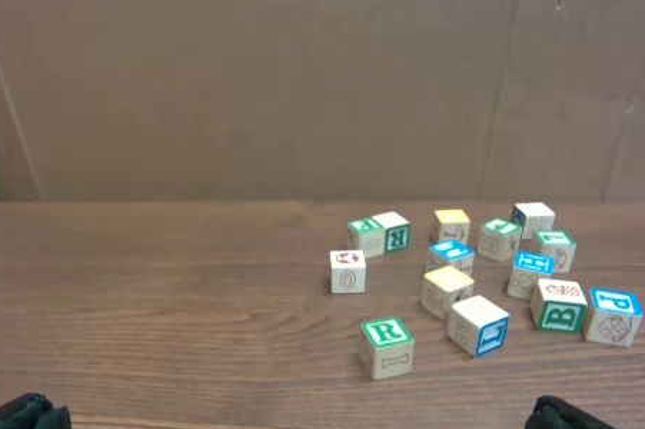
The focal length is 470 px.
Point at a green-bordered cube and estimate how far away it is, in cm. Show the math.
Pixel: (388, 343)
Endpoints: (382, 319), (391, 376)
Span in pixels = sqrt((391 - 382)**2 + (376 - 319)**2) = 58 px
True span ~ 4.0 cm
Depth = focal length * true span / span in pixels = 470 * 4.0 / 58 = 32.4 cm
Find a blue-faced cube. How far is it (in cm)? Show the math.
Pixel: (534, 265)
Endpoints: (524, 298), (536, 255)
Span in pixels = sqrt((536 - 524)**2 + (298 - 255)**2) = 45 px
True span ~ 3.8 cm
Depth = focal length * true span / span in pixels = 470 * 3.8 / 45 = 39.7 cm
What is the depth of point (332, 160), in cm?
60.1
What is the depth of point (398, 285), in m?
0.44
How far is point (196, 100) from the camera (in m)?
0.59
